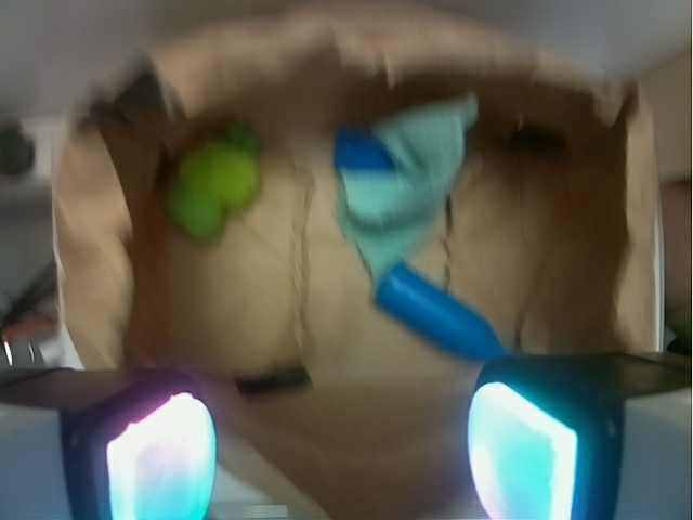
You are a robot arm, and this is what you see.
1. How far from the camera would you say the blue bottle seen at (433, 314) is?
(A) 11.7 cm
(B) 22.8 cm
(C) 87.5 cm
(D) 44.7 cm
(B)
2. How far from the camera would you say the paper bag seen at (639, 217) is?
(A) 20.7 cm
(B) 12.5 cm
(B)
3. How far from the camera would you say the green plush toy seen at (211, 190) is?
(A) 13.5 cm
(B) 23.2 cm
(C) 7.9 cm
(B)
4. How far from the camera would you say the point at (194, 273) is?
(A) 25.6 cm
(B) 41.5 cm
(A)
5. How far from the camera would you say the point at (543, 215) is?
(A) 44.9 cm
(B) 22.9 cm
(C) 5.9 cm
(D) 11.6 cm
(B)
6. How far from the camera would you say the point at (487, 172) is?
(A) 46.4 cm
(B) 6.9 cm
(C) 13.1 cm
(D) 24.6 cm
(D)
